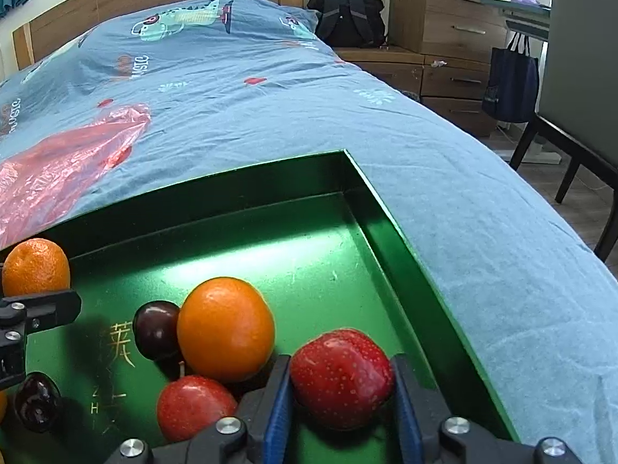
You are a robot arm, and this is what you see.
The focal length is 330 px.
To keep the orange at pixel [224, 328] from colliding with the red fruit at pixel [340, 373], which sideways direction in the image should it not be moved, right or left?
Right
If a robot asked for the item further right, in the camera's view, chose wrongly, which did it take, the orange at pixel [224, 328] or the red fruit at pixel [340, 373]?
The orange
